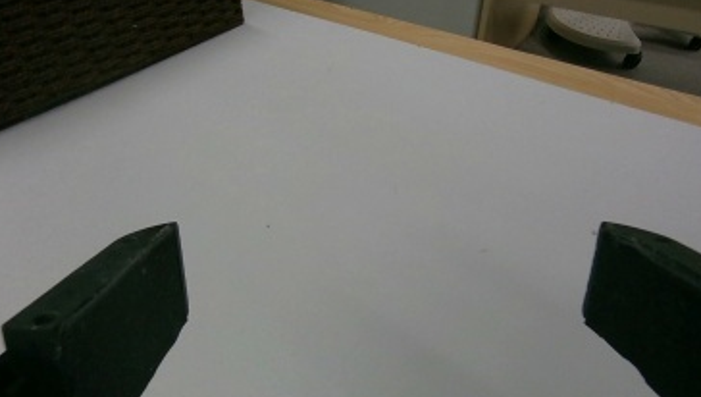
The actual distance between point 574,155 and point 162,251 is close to 31.8 cm.
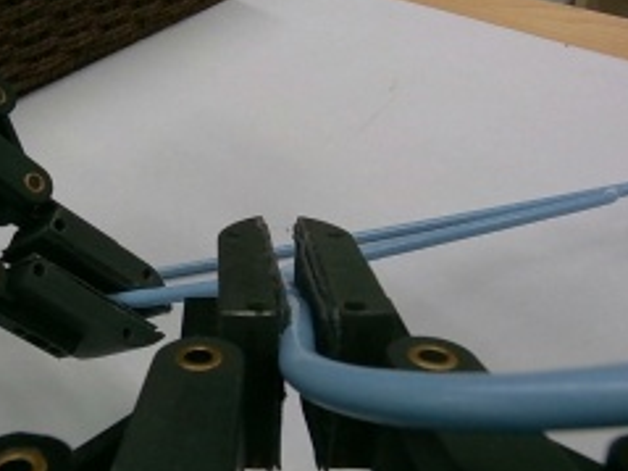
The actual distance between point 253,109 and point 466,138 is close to 11.0 cm.
